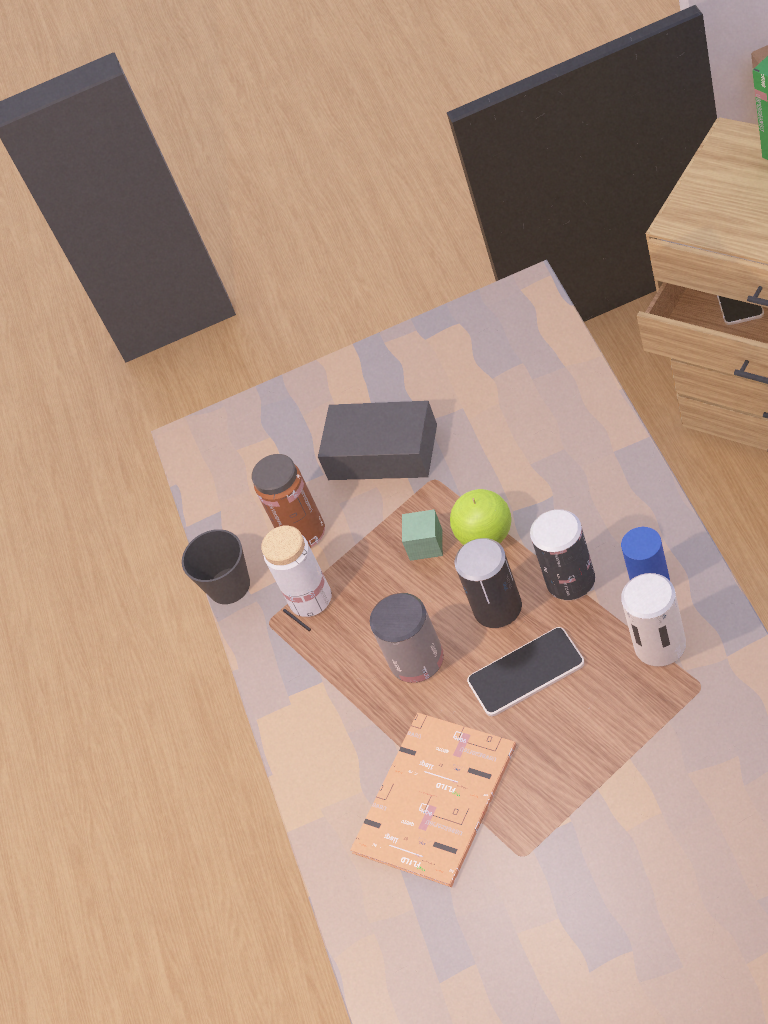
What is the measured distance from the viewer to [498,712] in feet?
7.49

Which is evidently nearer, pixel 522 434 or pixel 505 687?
pixel 505 687

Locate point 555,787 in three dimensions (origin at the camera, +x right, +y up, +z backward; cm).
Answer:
(21.1, -33.9, -220.5)

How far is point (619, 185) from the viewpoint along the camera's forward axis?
3623mm

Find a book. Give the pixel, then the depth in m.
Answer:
(434, 799), 2.227 m

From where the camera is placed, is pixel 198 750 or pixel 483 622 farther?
pixel 198 750

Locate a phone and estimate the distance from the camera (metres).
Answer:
(525, 671), 2.304 metres

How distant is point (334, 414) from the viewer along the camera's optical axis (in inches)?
101.51

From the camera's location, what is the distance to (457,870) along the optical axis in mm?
2166

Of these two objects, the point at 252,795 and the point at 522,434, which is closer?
the point at 522,434

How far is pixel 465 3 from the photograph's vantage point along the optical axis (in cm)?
462.9

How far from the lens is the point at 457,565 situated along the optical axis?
7.505ft

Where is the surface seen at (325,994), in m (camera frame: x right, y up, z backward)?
(-0.102, -0.841, -3.127)

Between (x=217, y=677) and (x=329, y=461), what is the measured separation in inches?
44.89

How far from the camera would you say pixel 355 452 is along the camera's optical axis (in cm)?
252.7

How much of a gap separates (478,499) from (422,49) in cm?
245.7

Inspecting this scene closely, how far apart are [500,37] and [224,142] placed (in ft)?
2.44

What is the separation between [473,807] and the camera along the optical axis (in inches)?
86.89

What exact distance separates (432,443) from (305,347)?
1532 mm
